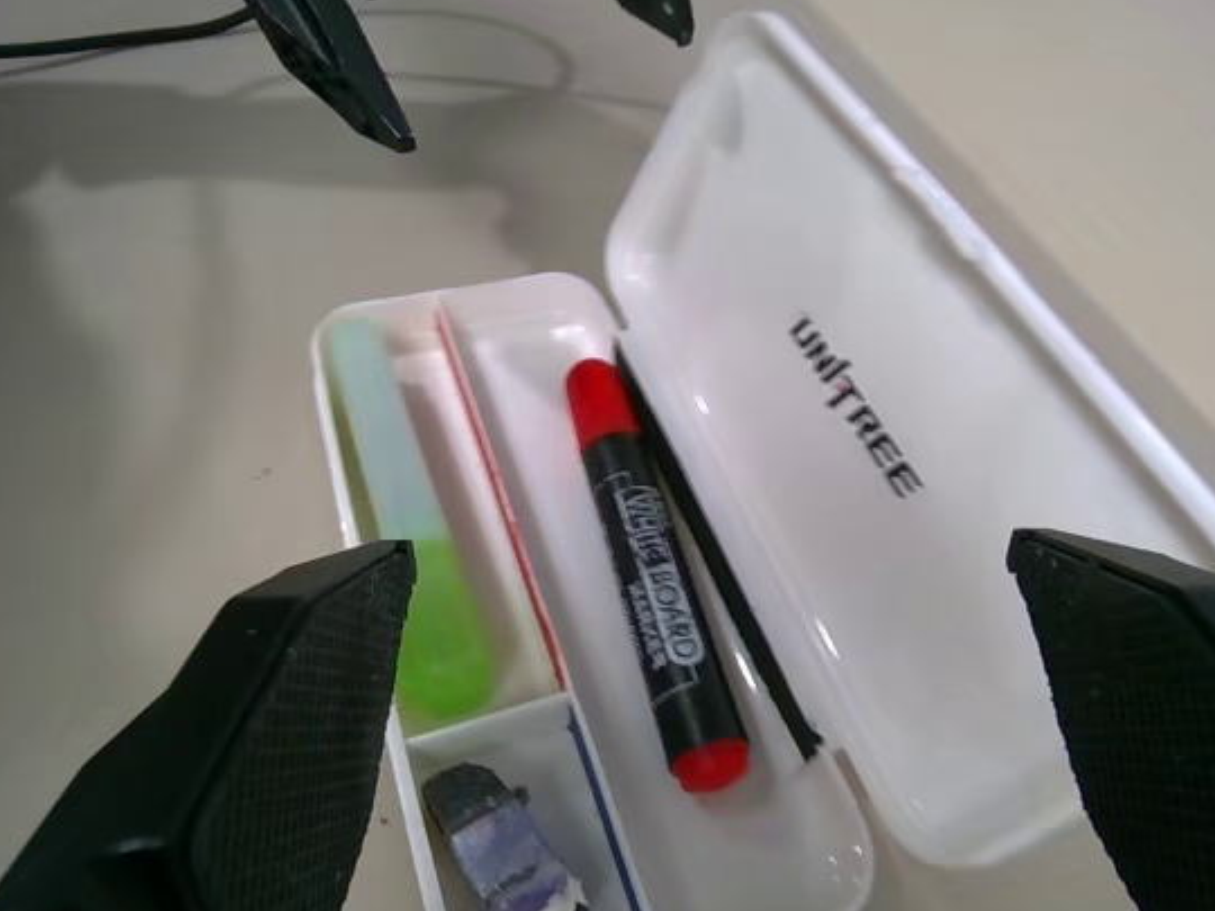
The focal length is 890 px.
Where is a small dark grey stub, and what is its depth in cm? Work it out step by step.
Location: (502, 846)
Edges: (465, 879), (553, 846)
Apparent span = √((553 − 465)² + (879 − 846)²) = 94 px
Actual span ≈ 1.8 cm
Depth = focal length × actual span / apparent span = 890 × 1.8 / 94 = 17.0 cm
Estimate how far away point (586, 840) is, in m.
0.186
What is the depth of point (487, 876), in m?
0.170
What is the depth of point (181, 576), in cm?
22.0
